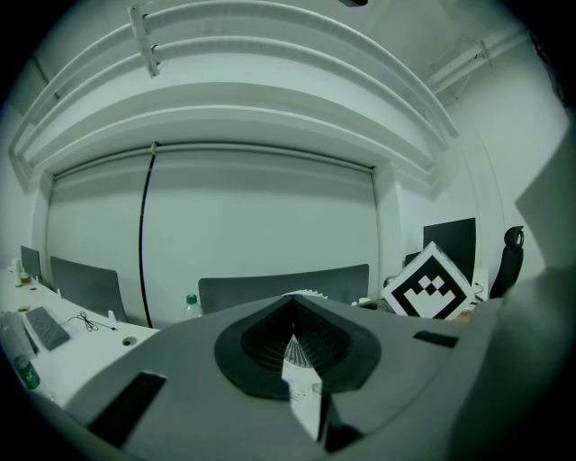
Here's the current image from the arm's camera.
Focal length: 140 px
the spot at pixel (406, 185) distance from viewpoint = 1.009 m
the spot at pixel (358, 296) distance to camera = 0.636 m
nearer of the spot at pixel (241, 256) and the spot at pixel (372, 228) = the spot at pixel (241, 256)
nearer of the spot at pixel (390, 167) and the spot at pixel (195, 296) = the spot at pixel (195, 296)
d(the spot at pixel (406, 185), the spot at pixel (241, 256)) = 1.500 m
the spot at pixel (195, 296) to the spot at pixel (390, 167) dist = 1.483 m
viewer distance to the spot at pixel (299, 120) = 0.707 m
